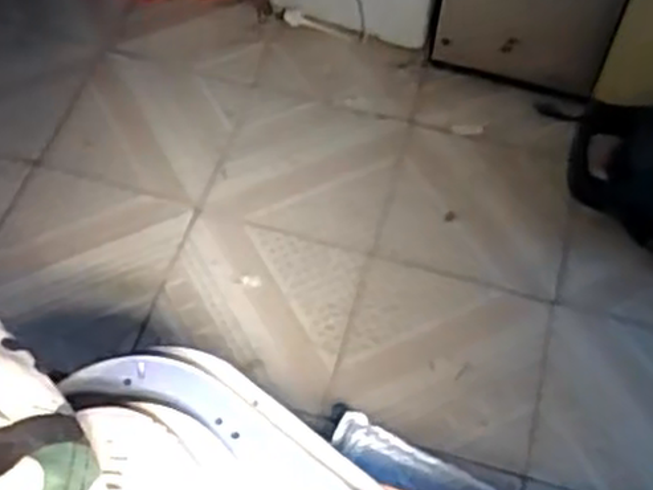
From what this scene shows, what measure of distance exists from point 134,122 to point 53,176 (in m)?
0.160

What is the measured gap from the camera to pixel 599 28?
152.8 cm

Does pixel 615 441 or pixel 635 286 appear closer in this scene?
pixel 615 441

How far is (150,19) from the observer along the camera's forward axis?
1.687 metres

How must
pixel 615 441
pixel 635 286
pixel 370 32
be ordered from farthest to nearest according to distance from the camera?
1. pixel 370 32
2. pixel 635 286
3. pixel 615 441

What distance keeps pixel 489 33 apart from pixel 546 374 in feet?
1.824

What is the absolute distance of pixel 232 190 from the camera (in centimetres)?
153.9

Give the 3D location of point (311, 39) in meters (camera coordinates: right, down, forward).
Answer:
(-0.026, -0.355, 1.659)

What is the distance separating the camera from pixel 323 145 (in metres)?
1.582

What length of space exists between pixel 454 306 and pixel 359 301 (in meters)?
0.142

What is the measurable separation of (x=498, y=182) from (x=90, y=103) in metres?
0.678

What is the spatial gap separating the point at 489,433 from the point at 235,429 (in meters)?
0.939

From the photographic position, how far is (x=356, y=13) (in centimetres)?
161.5

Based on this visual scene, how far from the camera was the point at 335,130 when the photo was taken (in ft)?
5.241

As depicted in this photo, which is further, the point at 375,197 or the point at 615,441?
the point at 375,197

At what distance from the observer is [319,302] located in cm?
144.2

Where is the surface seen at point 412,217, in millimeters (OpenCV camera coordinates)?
(135, -43, 1532)

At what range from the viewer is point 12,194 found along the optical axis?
4.941ft

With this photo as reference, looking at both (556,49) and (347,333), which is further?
(556,49)

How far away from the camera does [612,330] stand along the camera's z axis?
1467mm

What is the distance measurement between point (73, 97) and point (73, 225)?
237mm

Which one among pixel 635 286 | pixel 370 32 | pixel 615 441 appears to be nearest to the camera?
pixel 615 441

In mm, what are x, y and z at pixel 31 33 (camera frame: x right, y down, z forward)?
(-557, -398, 1786)
